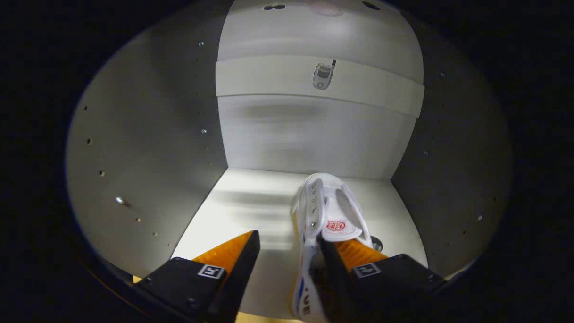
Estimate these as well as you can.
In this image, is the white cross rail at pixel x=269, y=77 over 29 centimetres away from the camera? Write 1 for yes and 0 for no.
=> 0
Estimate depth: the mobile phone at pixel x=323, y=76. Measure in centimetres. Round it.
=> 18 centimetres, roughly.
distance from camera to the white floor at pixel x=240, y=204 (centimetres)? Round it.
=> Looks like 21 centimetres.
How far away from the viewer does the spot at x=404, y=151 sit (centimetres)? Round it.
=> 23 centimetres.
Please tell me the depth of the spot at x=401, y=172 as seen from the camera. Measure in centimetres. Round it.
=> Its depth is about 23 centimetres.
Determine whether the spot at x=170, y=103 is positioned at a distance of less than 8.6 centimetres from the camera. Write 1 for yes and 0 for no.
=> 0
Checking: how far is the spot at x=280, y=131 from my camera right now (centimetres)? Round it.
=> Somewhere near 24 centimetres.
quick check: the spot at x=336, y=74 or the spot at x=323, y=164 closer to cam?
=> The spot at x=336, y=74 is in front.
